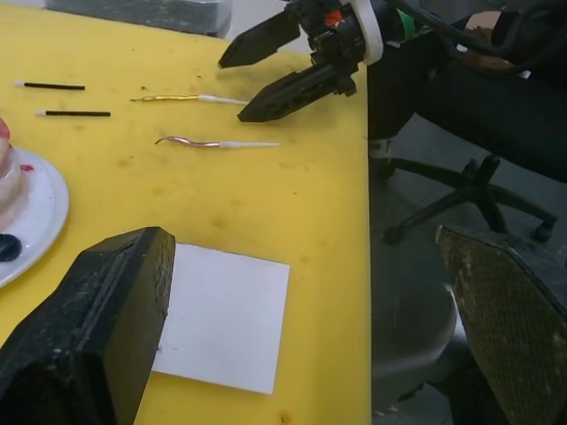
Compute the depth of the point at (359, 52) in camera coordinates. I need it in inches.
11.2in

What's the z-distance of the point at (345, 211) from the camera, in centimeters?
25.8cm

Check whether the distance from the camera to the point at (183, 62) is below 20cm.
no

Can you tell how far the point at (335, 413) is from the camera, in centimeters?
16.5cm

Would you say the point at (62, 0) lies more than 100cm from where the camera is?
no

